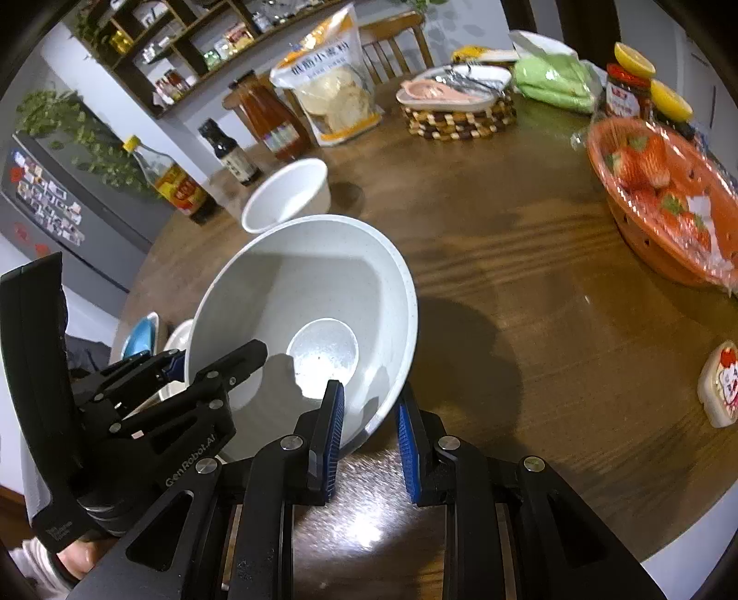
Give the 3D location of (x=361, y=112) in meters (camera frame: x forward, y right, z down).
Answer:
(0.351, -0.007, -0.308)

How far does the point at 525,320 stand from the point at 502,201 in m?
0.12

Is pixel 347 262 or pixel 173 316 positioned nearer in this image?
pixel 347 262

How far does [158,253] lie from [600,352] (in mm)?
819

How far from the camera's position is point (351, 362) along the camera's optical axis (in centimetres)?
17.1

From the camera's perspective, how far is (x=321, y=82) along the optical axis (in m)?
0.31

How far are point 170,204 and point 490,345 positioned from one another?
1714 mm

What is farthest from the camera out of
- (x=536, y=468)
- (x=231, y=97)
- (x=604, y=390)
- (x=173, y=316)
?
(x=231, y=97)

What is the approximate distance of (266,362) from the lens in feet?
0.61

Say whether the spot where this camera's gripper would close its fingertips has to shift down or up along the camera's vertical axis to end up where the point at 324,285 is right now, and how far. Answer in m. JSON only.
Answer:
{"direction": "up", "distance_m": 0.056}

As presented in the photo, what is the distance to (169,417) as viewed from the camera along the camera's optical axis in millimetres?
100

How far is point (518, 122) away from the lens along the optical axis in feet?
0.88

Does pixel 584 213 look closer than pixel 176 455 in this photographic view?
No

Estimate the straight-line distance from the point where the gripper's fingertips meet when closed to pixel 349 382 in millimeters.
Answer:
41

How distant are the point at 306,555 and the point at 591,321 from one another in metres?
0.28

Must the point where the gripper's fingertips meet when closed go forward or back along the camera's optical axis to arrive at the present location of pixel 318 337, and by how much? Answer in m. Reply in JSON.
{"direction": "forward", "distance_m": 0.056}

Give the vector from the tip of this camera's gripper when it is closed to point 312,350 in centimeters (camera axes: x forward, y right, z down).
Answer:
(5.5, -3.6, -1.4)

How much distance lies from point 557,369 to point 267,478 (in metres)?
0.18

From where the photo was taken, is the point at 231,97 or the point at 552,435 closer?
the point at 552,435

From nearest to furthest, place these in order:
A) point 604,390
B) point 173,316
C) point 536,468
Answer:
point 536,468
point 604,390
point 173,316

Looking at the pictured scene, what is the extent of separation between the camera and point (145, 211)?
1068 mm

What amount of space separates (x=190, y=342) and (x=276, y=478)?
13.0 cm

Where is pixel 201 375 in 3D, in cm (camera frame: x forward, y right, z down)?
(12.9, -8.7, 3.1)

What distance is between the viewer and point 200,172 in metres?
1.19

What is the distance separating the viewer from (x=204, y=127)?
34.5cm

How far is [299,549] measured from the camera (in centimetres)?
16.4

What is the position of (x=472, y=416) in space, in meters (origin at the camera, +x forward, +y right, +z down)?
(0.167, 0.068, 0.065)
